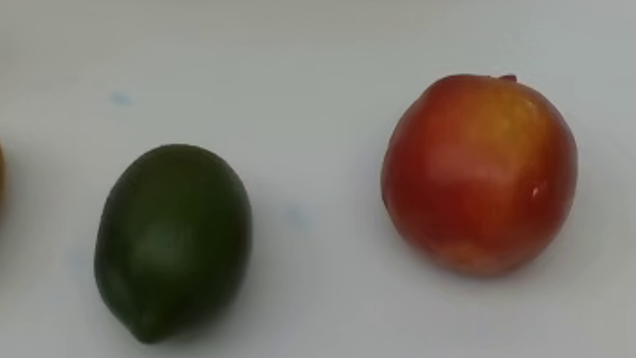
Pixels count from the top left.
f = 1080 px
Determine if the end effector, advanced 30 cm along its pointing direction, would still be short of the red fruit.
nope
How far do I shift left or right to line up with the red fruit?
right 5.7 cm
